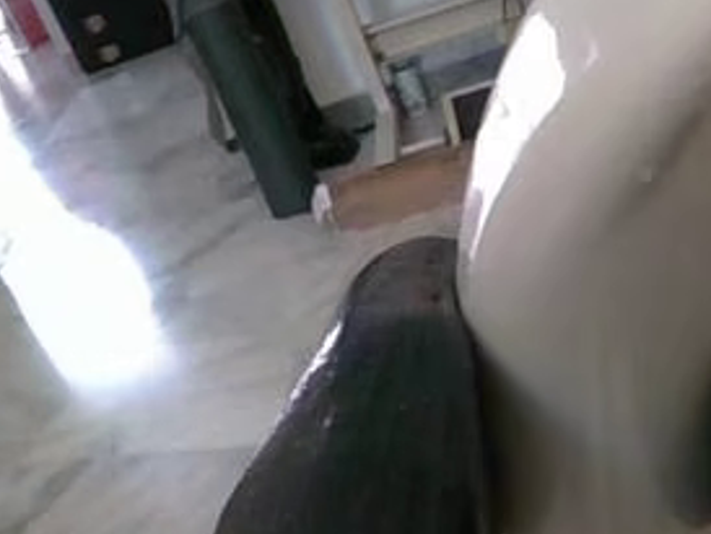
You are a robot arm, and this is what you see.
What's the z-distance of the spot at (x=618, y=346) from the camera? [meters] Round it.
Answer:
0.07 m.
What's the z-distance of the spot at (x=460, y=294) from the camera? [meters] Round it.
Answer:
0.08 m.
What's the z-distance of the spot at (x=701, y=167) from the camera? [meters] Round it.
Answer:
0.06 m.
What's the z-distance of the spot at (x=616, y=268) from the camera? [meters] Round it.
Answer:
0.06 m.
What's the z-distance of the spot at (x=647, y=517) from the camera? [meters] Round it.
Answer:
0.08 m.
